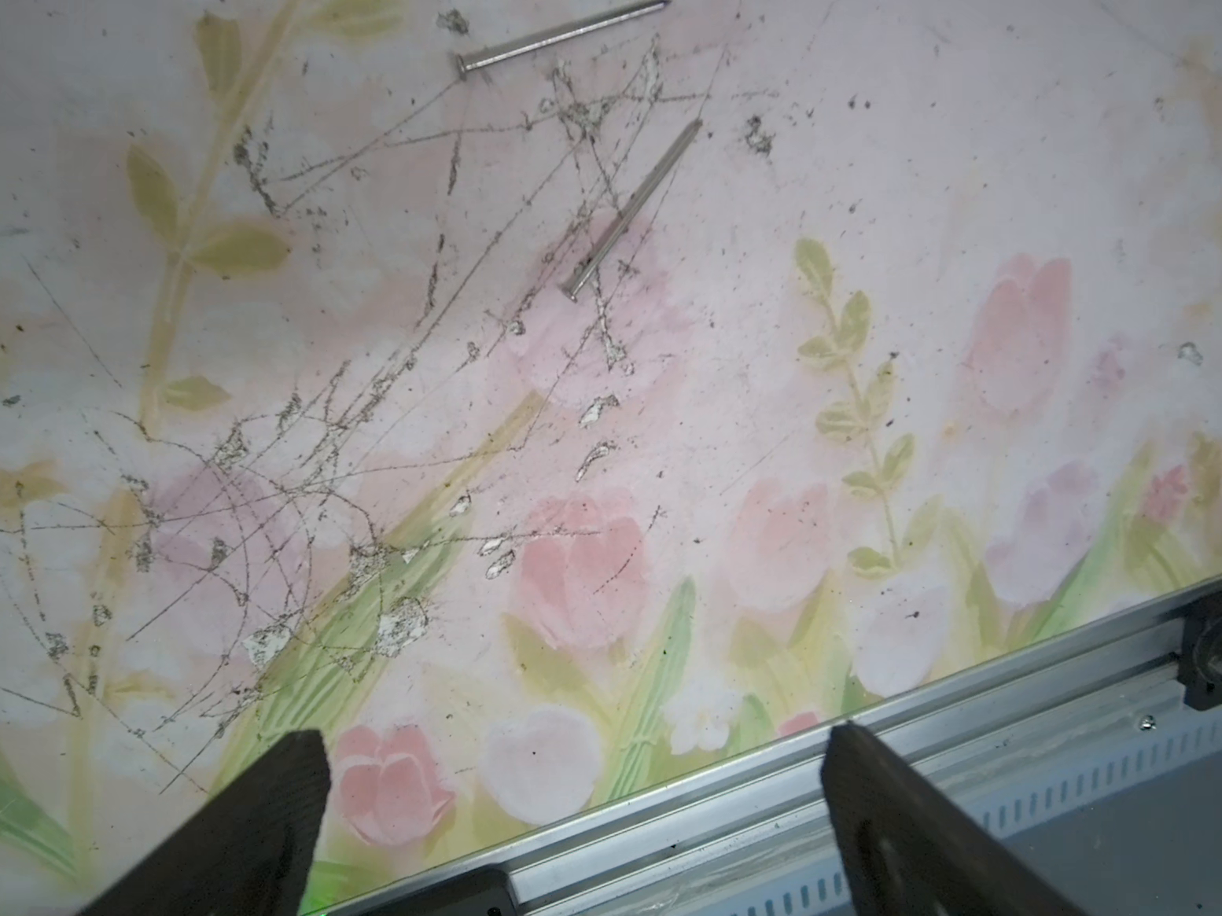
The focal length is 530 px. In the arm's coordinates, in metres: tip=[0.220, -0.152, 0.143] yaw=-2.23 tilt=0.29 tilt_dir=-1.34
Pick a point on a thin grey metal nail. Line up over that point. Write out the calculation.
Thin grey metal nail: pixel (572, 286)
Spot straight below the gripper: (517, 510)
Gap right in the image ≈ 0.023 m
Gap up in the image ≈ 0.082 m
Image right, in the arm's axes = (cos(yaw), sin(yaw)) = (cos(-2.23), sin(-2.23)) = (-0.612, -0.790)
Image up, in the arm's axes = (-sin(yaw), cos(yaw)) = (0.790, -0.612)
Move = gap right · image right + gap up · image up = 0.023 · (-0.612, -0.790) + 0.082 · (0.790, -0.612) = (0.051, -0.068) m
Goal = tip + move = (0.220, -0.152) + (0.051, -0.068) = (0.271, -0.220) m
Distance to move = √(0.051² + (-0.068)²) = 0.085 m
Lined up before the move (within 0.02 m)? 0.085 ≥ 0.02, so no
